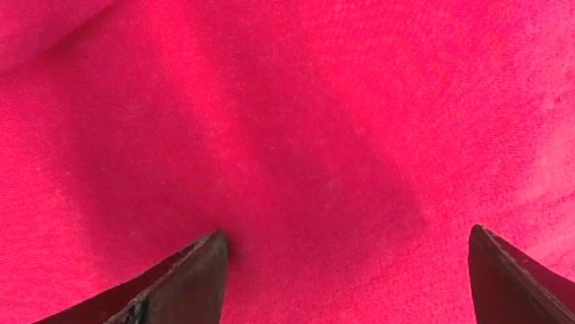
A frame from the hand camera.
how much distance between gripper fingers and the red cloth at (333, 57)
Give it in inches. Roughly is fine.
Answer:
The gap is 2 inches.
